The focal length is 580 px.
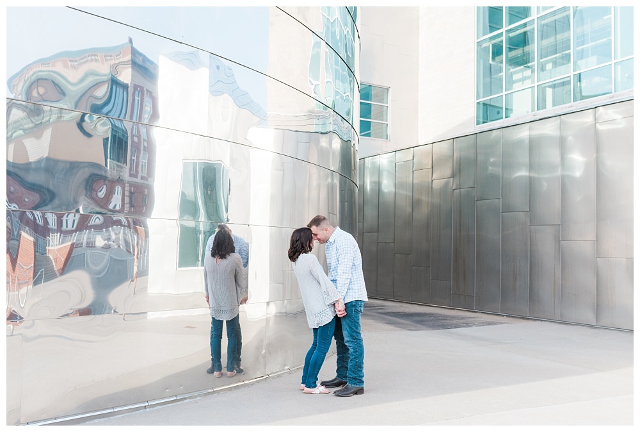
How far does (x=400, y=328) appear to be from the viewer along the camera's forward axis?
11.3 metres

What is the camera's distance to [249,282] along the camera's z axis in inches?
245

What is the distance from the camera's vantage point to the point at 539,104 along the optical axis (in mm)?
17016

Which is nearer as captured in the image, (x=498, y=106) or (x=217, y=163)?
(x=217, y=163)

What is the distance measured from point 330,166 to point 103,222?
3.62m

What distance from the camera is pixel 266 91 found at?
6438mm

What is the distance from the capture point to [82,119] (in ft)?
15.8

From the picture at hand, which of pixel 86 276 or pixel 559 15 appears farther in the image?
pixel 559 15

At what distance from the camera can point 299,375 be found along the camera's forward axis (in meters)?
6.80

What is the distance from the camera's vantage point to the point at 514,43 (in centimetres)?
1820

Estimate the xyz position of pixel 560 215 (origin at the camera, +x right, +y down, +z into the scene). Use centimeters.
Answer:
(521, -1, 1249)

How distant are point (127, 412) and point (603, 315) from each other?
32.5 feet

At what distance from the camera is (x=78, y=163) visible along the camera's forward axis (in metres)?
4.78

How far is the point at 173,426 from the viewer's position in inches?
185

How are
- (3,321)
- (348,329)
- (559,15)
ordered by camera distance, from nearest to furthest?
(3,321) → (348,329) → (559,15)

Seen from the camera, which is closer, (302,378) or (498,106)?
(302,378)

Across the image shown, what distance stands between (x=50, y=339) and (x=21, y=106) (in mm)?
1830

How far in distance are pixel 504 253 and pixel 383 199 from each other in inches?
189

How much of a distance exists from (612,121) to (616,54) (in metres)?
4.48

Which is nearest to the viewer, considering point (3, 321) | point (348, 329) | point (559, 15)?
point (3, 321)

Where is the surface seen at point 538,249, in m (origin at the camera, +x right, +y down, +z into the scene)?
(4.89, 0.74, 12.93)

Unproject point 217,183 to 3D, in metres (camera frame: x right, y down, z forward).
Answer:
(-1.04, -0.33, 5.87)

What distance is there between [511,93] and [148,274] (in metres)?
15.5
